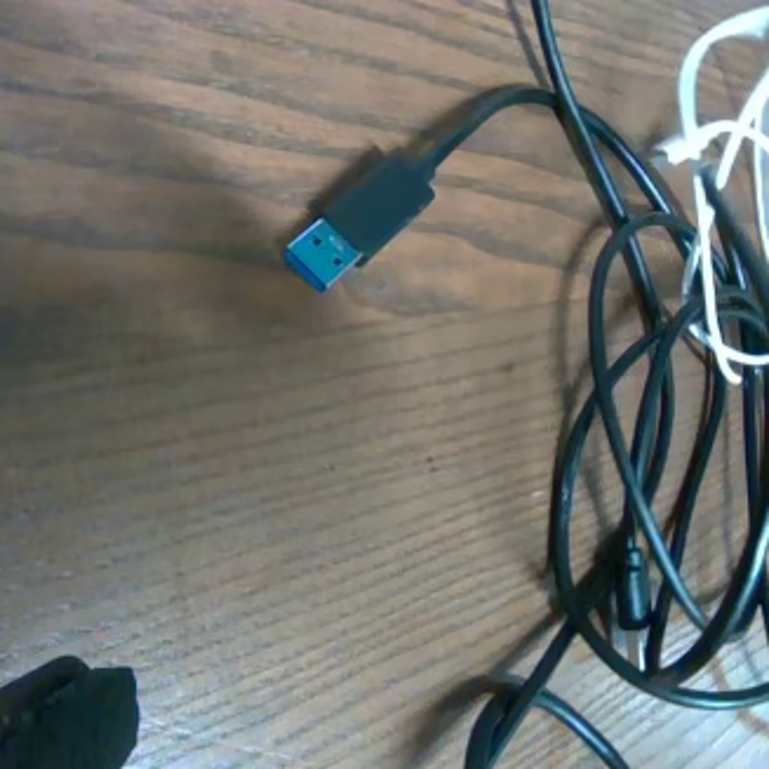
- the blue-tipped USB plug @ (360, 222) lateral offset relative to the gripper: 3 centimetres left.
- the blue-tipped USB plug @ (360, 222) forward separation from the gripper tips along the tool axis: 11 centimetres.
